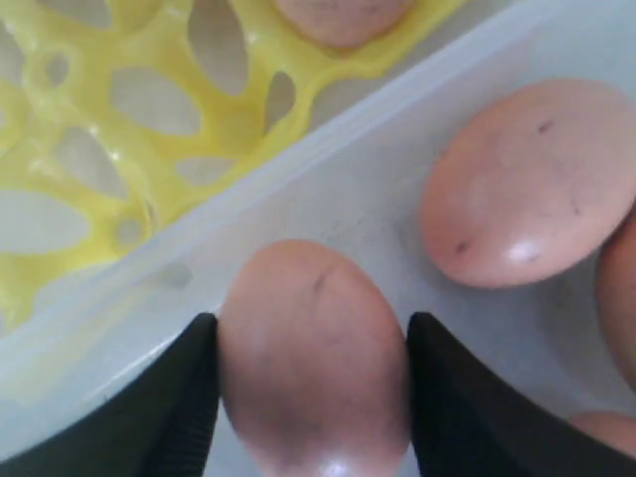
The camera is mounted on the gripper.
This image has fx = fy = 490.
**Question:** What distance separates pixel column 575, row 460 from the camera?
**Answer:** approx. 6.2 cm

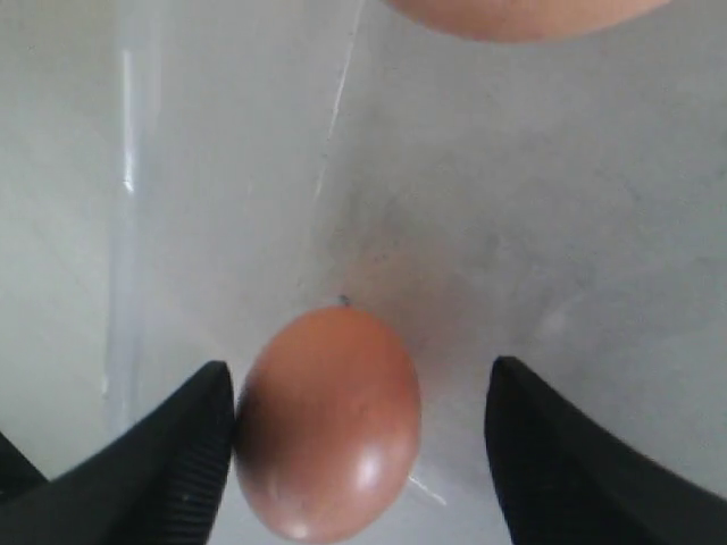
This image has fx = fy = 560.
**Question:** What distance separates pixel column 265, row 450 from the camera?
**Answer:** approx. 11.0 cm

